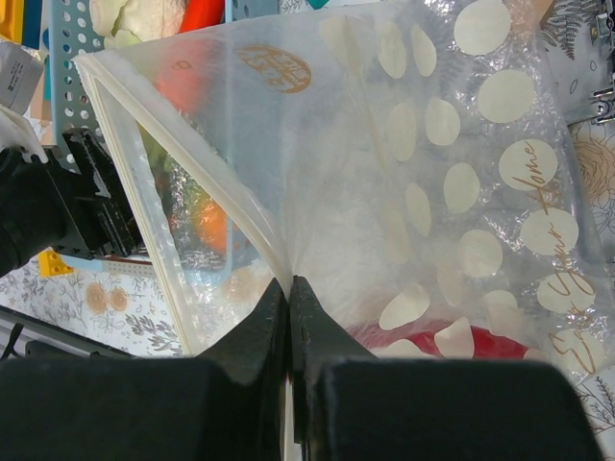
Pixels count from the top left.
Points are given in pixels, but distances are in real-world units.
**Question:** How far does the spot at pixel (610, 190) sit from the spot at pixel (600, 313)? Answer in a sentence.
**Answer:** I get 8 cm.

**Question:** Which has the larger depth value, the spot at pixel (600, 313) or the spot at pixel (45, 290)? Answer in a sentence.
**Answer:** I'd go with the spot at pixel (45, 290).

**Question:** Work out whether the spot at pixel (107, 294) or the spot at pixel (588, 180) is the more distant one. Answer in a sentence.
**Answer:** The spot at pixel (107, 294), it's more distant.

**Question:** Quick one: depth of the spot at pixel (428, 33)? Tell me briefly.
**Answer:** 30 cm from the camera.

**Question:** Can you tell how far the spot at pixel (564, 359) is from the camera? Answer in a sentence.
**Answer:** It's about 28 cm away.

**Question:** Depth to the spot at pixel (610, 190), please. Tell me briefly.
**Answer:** Looks like 27 cm.

